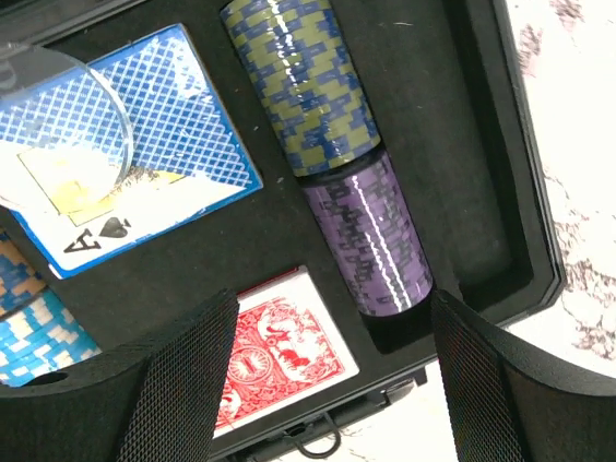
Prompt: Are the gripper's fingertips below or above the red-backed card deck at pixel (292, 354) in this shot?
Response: above

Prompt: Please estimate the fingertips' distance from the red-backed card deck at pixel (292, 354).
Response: 7 cm

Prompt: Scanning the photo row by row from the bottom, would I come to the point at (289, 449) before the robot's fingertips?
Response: yes

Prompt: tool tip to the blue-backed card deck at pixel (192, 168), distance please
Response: 8 cm

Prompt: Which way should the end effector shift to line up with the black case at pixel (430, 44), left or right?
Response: right

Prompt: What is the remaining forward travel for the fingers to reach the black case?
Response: 11 cm

